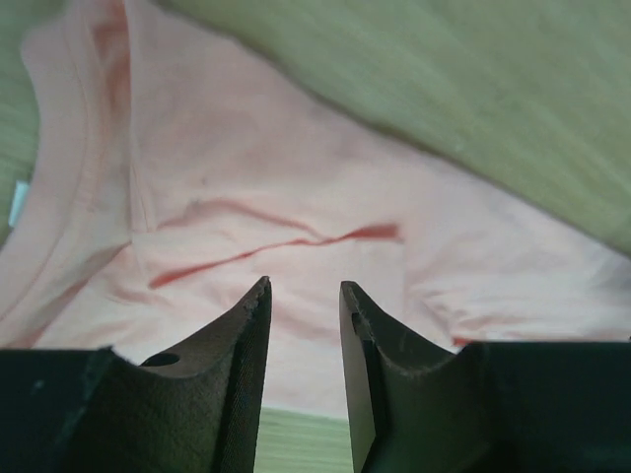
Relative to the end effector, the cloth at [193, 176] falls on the left.
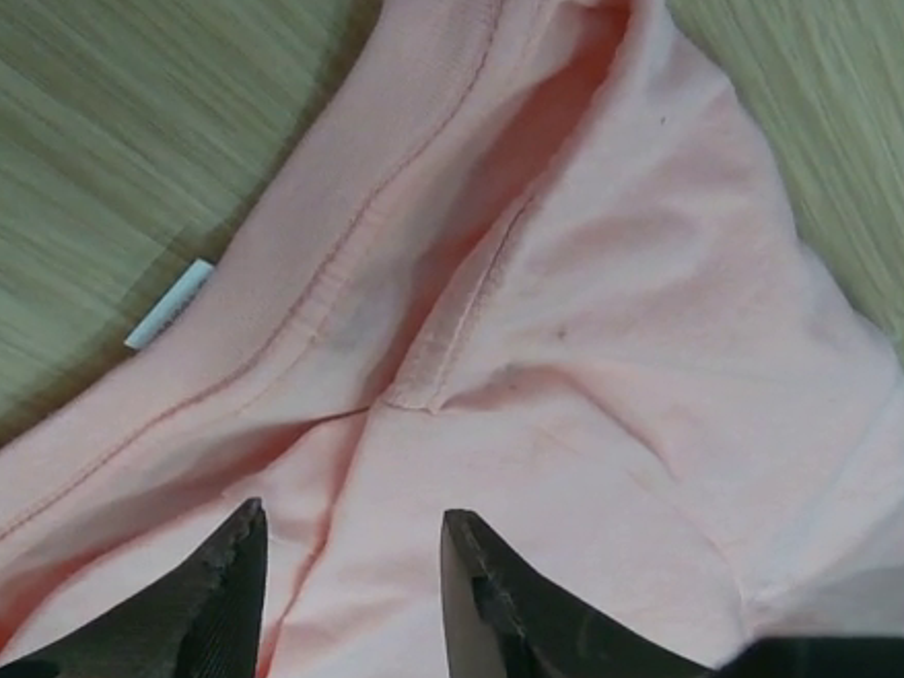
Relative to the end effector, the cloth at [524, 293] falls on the right.
